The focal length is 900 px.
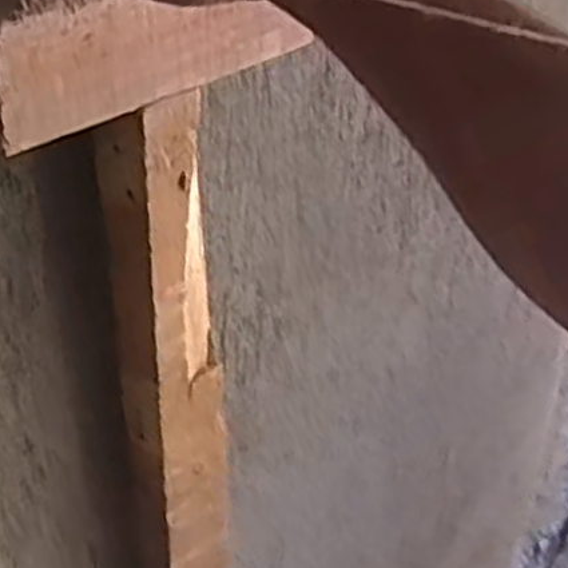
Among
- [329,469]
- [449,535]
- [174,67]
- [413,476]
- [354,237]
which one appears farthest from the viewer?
[449,535]

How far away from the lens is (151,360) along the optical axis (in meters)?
0.525

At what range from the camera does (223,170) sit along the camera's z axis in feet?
1.883

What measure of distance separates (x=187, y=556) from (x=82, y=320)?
206mm

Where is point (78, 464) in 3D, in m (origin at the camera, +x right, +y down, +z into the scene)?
(-0.129, 0.113, 0.556)

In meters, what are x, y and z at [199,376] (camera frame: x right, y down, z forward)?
(-0.053, 0.058, 0.559)

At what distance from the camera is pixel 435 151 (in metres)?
0.343

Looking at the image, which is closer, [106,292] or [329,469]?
[106,292]

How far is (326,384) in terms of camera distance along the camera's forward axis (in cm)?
79.5

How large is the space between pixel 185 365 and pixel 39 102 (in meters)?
0.204

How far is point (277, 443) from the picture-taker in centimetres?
76.4

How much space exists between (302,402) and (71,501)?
257mm

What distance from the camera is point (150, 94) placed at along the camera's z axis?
43.8 centimetres

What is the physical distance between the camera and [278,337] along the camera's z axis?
2.303ft

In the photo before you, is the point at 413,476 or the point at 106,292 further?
the point at 413,476

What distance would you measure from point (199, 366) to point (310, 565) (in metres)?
0.420

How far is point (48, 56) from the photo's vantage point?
0.386 m

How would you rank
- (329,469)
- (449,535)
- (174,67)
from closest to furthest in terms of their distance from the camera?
(174,67)
(329,469)
(449,535)

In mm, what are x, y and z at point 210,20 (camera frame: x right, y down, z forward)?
(-37, -133, 459)

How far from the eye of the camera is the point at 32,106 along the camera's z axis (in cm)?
38.9

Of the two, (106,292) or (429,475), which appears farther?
(429,475)

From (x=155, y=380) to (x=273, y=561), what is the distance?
1.181 ft

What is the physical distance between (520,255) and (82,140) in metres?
0.246
